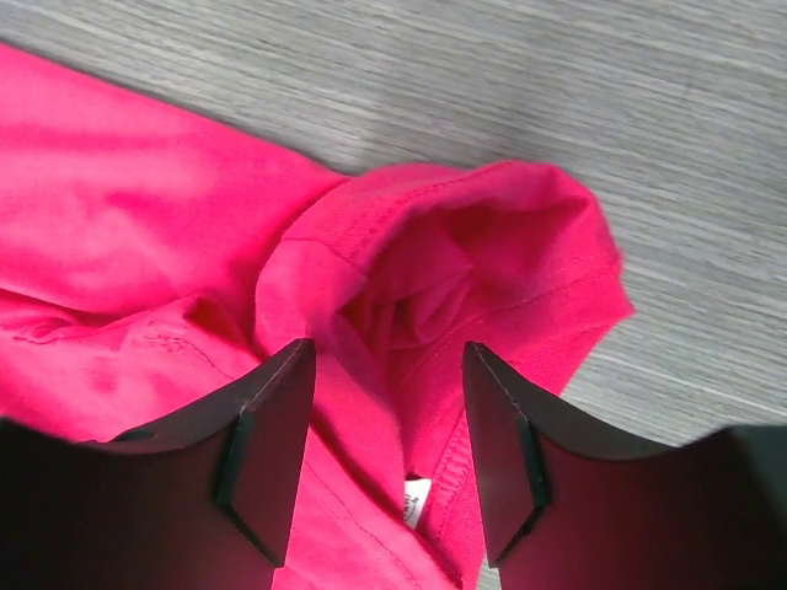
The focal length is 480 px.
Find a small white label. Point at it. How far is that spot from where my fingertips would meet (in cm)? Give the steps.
Where the fingertips would meet: at (386, 352), depth ~ 14.9 cm
Small white label: at (416, 488), depth ~ 18.1 cm
Ahead = object depth - fingertip depth = 18.1 - 14.9 = 3.2 cm
Right of the fingertips ~ 1.1 cm
Down from the fingertips ~ 5.5 cm
Total distance = sqrt(ahead**2 + right**2 + down**2) = sqrt(3.2**2 + 1.1**2 + 5.5**2) = 6.5 cm
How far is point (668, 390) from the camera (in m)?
0.167
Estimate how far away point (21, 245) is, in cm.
17.5
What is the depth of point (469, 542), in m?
0.185
